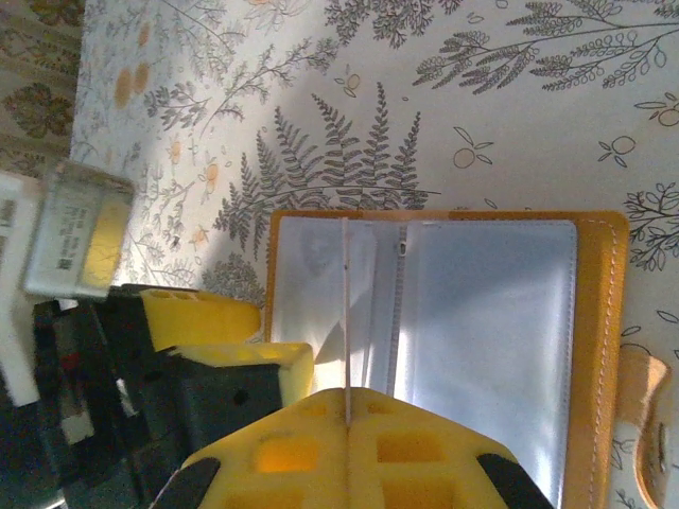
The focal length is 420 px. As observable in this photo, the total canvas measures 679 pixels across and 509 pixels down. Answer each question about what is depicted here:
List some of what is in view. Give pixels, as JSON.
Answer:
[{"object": "credit card", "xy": [347, 308]}]

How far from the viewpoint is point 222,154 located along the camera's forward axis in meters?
0.27

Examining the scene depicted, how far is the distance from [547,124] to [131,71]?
1.239 ft

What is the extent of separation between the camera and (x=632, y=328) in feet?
0.40

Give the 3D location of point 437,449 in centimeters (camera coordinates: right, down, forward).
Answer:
(1.6, 3.2, 6.9)

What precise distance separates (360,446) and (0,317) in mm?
128

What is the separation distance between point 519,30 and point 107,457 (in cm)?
20.0

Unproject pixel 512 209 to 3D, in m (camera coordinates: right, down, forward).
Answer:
(0.061, -0.016, 0.147)

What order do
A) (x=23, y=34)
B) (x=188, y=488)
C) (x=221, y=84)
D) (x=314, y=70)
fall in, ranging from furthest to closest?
(x=23, y=34) > (x=221, y=84) > (x=314, y=70) > (x=188, y=488)

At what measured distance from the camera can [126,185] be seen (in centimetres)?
14.1

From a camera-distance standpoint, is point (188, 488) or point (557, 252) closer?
point (188, 488)

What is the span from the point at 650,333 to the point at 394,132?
120 millimetres

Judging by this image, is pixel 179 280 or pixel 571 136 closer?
pixel 571 136

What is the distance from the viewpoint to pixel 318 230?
0.19 metres

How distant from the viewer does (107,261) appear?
14.1 centimetres

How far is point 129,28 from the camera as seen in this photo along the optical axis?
1.264ft

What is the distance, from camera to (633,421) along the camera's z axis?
0.394ft

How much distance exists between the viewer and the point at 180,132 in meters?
0.31
